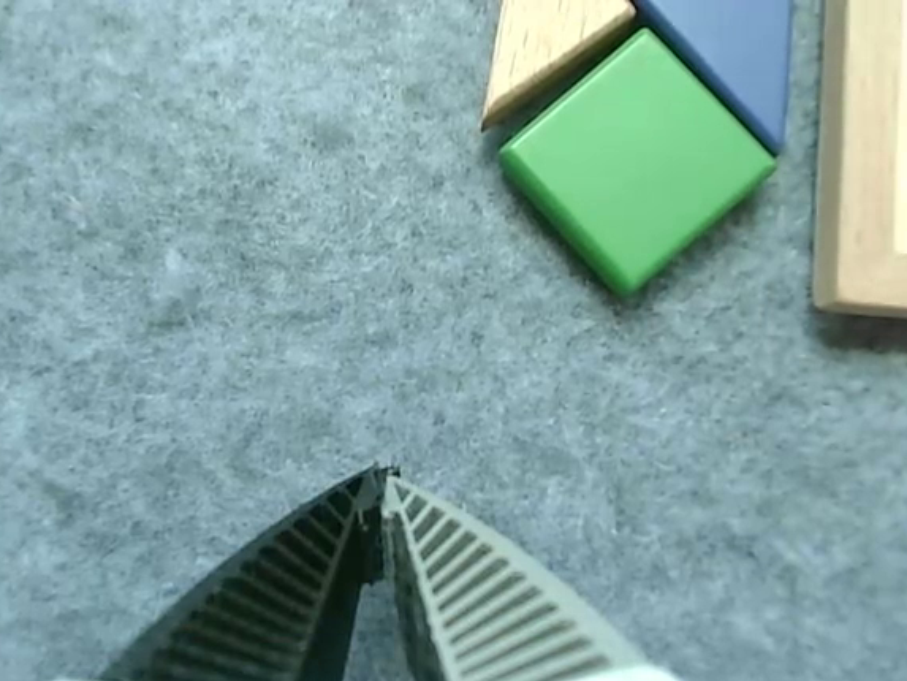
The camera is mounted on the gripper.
Input: What gripper opening do I need for the green square?
a: 16 mm
b: 35 mm
Output: b
Input: Find the depth of the green square.
a: 64 mm
b: 127 mm
Output: b
Input: Checking: how far is the tan triangle from my camera right now?
a: 185 mm
b: 129 mm
Output: b
